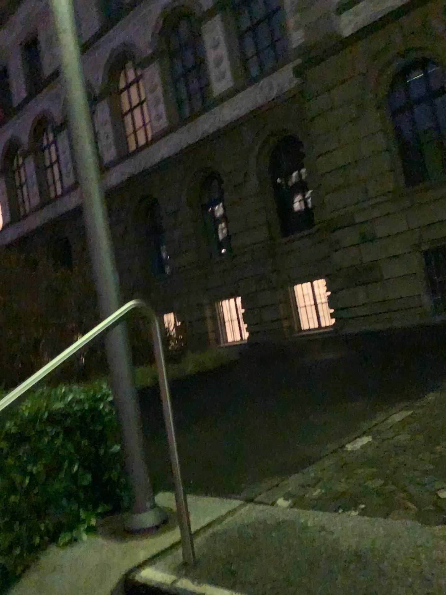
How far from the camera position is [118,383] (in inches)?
90.7

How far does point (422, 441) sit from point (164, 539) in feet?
4.90

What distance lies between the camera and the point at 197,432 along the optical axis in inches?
170

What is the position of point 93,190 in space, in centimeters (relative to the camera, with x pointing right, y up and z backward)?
(-60, 47, -232)

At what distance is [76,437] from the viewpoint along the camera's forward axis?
2.51 meters

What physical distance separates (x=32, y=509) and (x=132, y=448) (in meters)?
0.51

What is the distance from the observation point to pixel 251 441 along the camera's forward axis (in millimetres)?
3588

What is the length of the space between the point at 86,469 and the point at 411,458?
1.64 metres

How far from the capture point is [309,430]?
11.7 feet

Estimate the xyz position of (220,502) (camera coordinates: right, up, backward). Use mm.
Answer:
(-6, -1029, -2414)

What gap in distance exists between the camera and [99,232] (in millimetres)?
2344

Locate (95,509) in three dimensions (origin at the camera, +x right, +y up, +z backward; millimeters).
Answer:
(-632, -1087, -2469)

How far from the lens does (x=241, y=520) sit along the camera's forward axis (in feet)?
7.01

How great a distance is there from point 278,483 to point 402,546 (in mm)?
927

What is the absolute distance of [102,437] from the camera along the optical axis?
2578mm

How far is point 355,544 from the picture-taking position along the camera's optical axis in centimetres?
175
